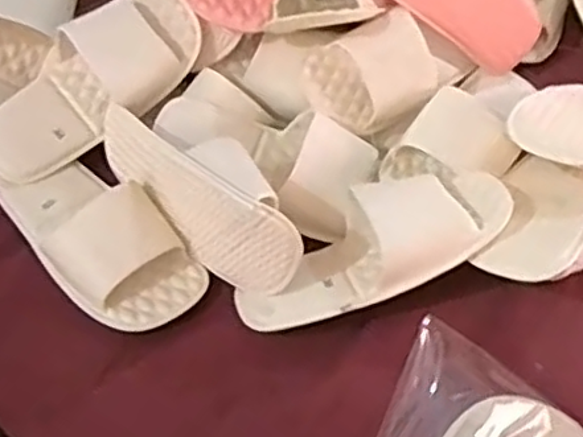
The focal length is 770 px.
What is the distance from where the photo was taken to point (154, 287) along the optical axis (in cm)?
64.3

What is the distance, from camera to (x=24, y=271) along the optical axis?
25.39 inches

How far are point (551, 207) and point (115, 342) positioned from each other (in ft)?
1.273

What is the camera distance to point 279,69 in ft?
2.471

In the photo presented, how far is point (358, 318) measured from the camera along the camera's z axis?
0.620m

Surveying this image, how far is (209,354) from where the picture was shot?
61.9cm

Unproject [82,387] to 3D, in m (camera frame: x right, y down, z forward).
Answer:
(-0.167, 0.135, 0.603)

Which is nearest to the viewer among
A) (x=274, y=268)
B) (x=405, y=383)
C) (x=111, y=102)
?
(x=405, y=383)

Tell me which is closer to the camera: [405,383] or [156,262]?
[405,383]

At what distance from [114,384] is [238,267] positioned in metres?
0.139

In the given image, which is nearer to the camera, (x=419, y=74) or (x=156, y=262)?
(x=156, y=262)

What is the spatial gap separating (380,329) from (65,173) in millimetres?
329

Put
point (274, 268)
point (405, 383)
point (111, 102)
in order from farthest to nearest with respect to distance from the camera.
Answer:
point (111, 102)
point (274, 268)
point (405, 383)

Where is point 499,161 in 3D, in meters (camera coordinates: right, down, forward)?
(0.198, -0.054, 0.756)

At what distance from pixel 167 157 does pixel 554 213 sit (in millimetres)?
334

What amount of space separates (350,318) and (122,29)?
0.341 meters

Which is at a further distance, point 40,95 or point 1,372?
point 40,95

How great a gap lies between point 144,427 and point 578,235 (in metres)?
0.378

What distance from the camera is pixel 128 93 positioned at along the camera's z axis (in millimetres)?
726

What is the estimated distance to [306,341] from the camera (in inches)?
24.24

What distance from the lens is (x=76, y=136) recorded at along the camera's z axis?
2.393ft

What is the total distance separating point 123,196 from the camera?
0.652m

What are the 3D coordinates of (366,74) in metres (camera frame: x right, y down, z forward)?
(0.069, -0.134, 0.738)
